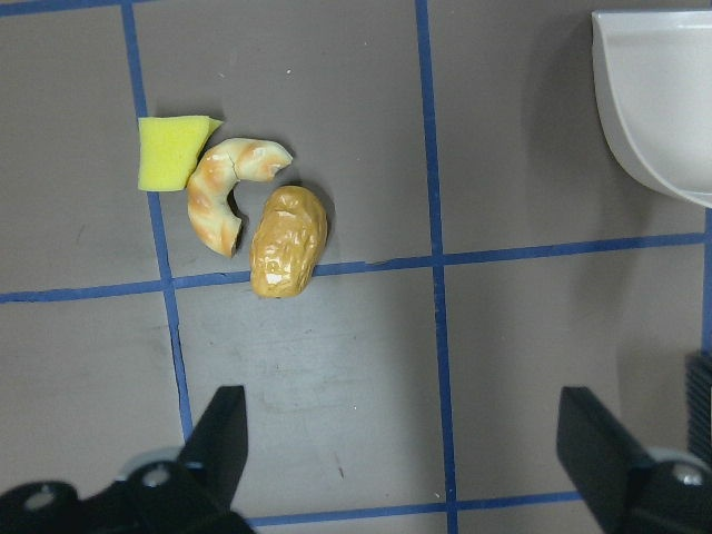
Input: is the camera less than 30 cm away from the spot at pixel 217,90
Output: No
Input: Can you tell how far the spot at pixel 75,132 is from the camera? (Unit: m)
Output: Roughly 0.438 m
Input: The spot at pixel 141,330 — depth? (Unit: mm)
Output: Roughly 458 mm
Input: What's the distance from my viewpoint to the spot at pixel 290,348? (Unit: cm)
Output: Roughly 46.1 cm
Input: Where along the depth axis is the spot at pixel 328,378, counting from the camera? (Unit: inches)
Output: Roughly 18.3 in
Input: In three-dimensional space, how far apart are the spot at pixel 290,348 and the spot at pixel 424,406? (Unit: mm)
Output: Roughly 132 mm
